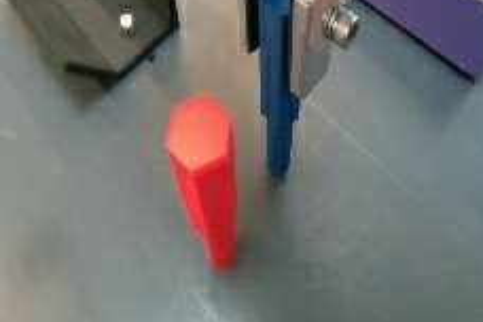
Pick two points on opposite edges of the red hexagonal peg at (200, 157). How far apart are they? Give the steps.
Actual size ≈ 5.8 cm
Edge pixels: (198, 96), (204, 240)
Apparent size = √((204 - 198)² + (240 - 96)²) = 144 px
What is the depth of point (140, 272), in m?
0.186
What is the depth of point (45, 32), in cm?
20.9
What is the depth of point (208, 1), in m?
0.279
